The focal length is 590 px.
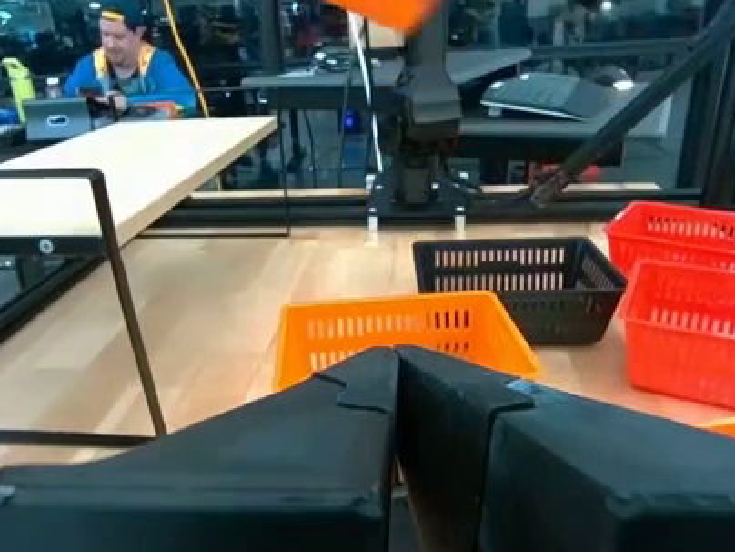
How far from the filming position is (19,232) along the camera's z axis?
0.33 metres

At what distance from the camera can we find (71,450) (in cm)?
37.8

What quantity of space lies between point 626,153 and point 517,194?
36.4cm

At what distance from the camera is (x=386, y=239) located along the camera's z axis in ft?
2.43

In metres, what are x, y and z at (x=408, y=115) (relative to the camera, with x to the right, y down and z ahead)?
(0.047, -0.186, 0.686)

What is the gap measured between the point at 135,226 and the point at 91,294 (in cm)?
31.9

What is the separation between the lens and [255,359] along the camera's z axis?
47.9 centimetres

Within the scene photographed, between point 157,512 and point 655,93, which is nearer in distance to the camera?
point 157,512

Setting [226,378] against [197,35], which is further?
[197,35]

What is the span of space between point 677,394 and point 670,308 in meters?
0.08

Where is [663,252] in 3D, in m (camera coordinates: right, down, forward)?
(0.266, -0.021, 0.542)

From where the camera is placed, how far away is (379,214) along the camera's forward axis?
2.505 ft

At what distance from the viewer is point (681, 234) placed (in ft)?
1.91

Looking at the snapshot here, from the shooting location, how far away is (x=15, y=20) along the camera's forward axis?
9.680 ft

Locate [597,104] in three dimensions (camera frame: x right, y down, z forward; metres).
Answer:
(0.398, -0.297, 1.037)

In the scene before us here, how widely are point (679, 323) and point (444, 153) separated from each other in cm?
37.5

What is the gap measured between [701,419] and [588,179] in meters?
0.66

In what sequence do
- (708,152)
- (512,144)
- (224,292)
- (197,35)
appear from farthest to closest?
(197,35), (512,144), (708,152), (224,292)

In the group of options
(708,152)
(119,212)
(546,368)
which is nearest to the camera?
(119,212)

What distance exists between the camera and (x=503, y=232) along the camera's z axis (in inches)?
28.56

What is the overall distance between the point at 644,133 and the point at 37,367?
0.87 meters

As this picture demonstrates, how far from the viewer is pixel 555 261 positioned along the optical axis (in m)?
0.53

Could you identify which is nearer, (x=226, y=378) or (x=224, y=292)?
(x=226, y=378)
